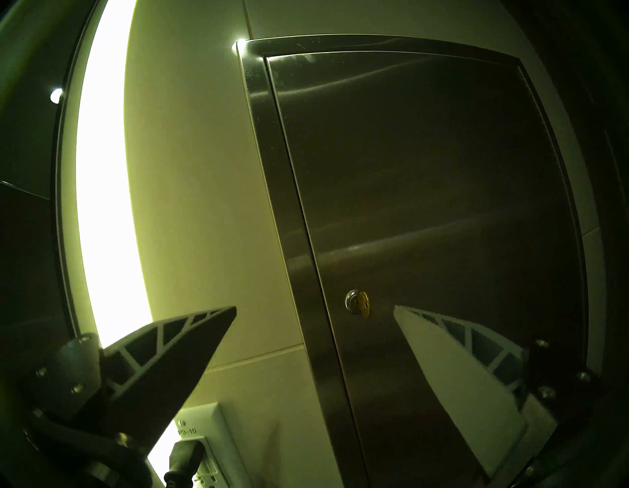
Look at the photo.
The scene depth at the spot at x=456, y=45 is 26.0 centimeters.
Of the spot at x=466, y=416 and the spot at x=259, y=72, the one in front from the camera's view is the spot at x=466, y=416.
The z-distance from the camera to the small brass key at x=363, y=305 is 21.1 centimeters.
The scene depth at the spot at x=208, y=320 is 8.9 centimeters.
